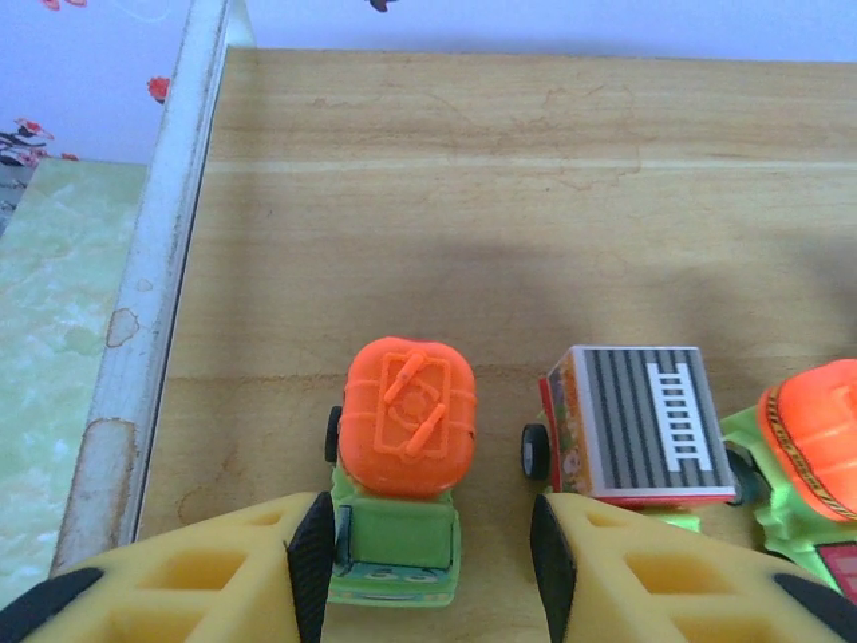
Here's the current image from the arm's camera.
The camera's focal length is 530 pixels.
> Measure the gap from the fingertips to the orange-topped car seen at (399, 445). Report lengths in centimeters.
1.0 centimeters
